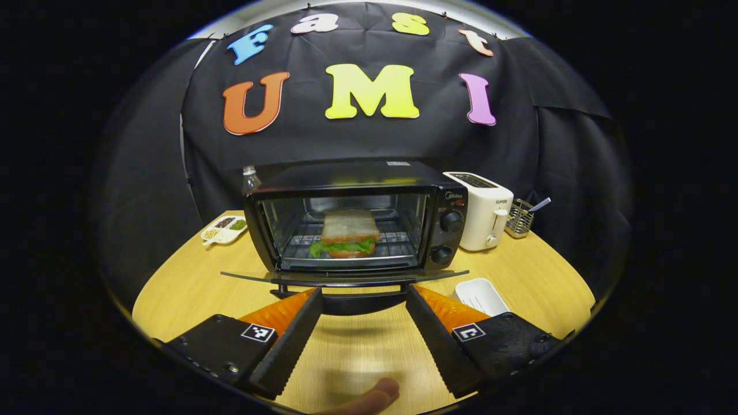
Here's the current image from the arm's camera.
Prompt: Compare pixel (365, 131) with pixel (253, 249): which one is closer to the camera? Answer in a sentence.
Response: Comparing pixel (365, 131) with pixel (253, 249), the nearer to the camera is pixel (253, 249).

Prompt: Can you tell me which is farther away, pixel (318, 143) or pixel (278, 223)? Answer in a sentence.
Response: Ranking pixel (318, 143) and pixel (278, 223) by depth, the farther comes out as pixel (318, 143).

Prompt: What depth would a depth sensor at the camera report for pixel (307, 223)? Use millimeters. Answer in a sentence.
Response: Relative to the camera, pixel (307, 223) sits at a depth of 393 mm.

